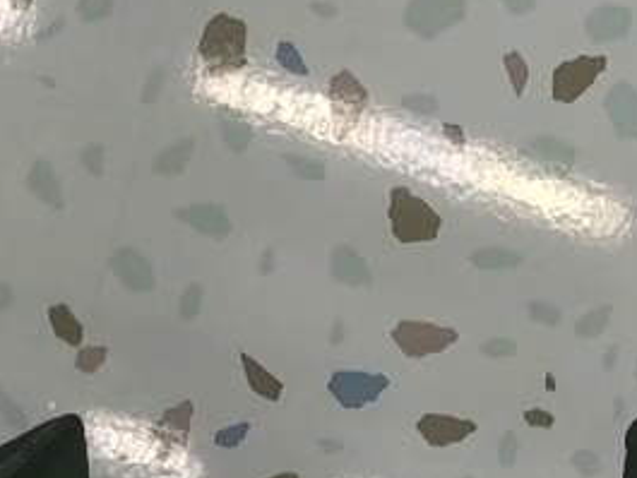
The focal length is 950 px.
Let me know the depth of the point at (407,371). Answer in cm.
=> 30.1 cm
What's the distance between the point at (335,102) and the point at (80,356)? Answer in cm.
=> 11.1 cm
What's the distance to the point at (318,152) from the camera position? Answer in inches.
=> 11.7 in
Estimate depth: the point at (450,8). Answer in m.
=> 0.299 m
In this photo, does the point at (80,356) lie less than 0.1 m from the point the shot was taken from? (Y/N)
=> N
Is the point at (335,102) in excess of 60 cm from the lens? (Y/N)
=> N
